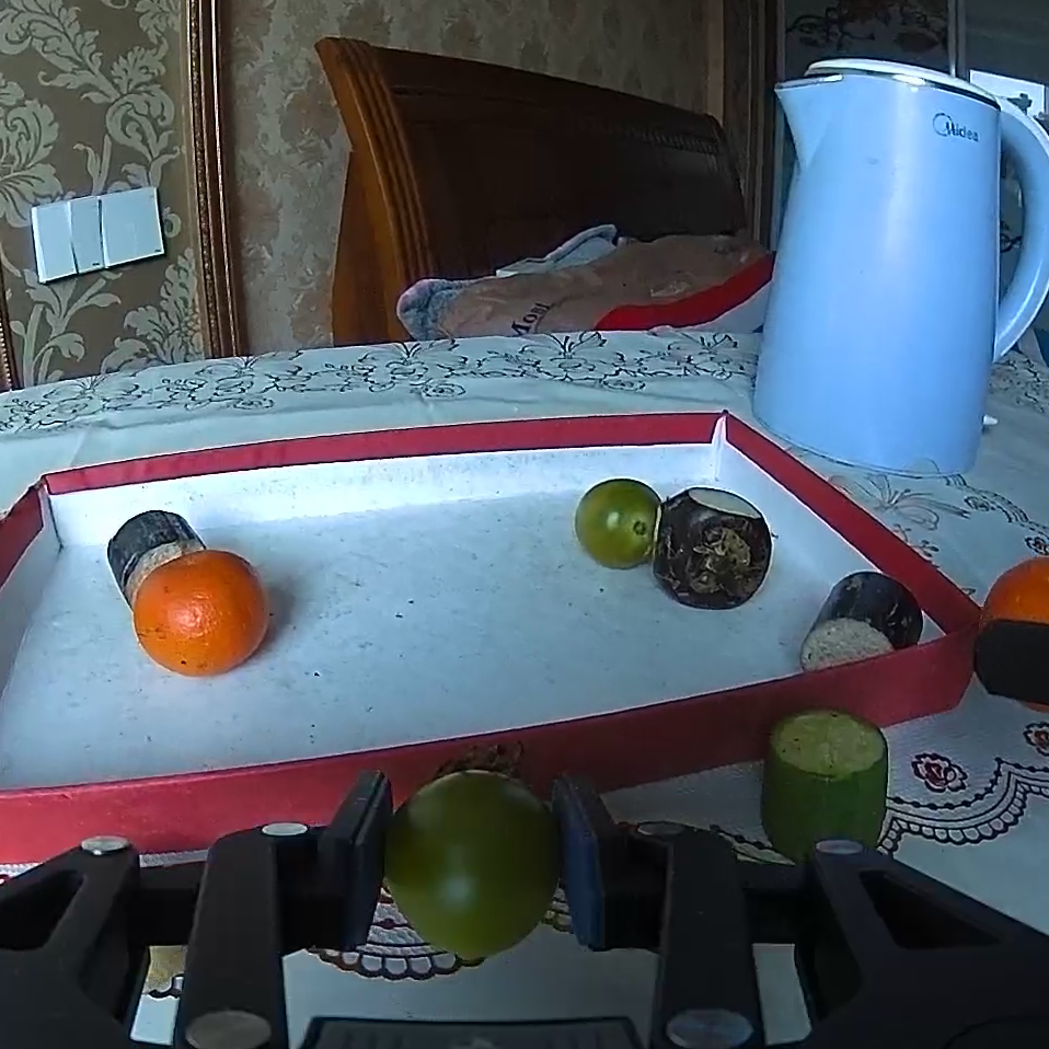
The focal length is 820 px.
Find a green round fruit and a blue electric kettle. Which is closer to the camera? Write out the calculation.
Green round fruit: at (470, 861), depth ≈ 12.9 cm
Blue electric kettle: at (890, 322), depth ≈ 39.0 cm
Compare the depths: 12.9 < 39.0
Closer: green round fruit
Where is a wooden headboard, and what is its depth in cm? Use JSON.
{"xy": [476, 169], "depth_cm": 128.2}
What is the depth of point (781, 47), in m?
2.892
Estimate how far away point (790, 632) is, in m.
0.276
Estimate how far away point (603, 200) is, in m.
1.671
